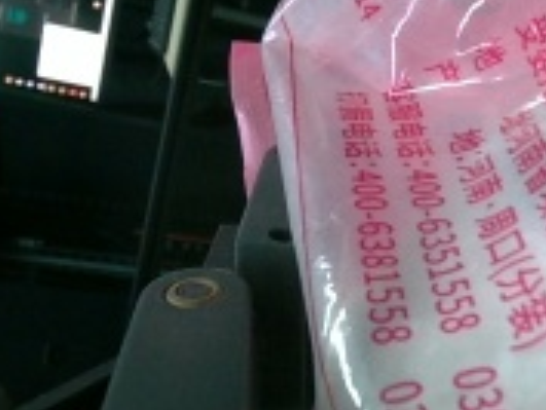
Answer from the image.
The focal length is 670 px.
From the camera, how far is pixel x=340, y=254, in cm? Leave out the unit.
8.1
Say the depth of pixel x=467, y=112. In cm, please. Leave out the unit.
9.1
How distant is pixel x=467, y=112 from pixel x=417, y=112, in cm? Leave out the unit.
0.7
Quick one: depth of pixel x=488, y=174, in cm? Leave out the unit.
8.4
Taking pixel x=356, y=47 as the closer one, how much farther is pixel x=118, y=121, in cm? Leave out the unit.
176.8
Let me know the depth of pixel x=417, y=112. In cm, please. Leave out the unit.
9.3
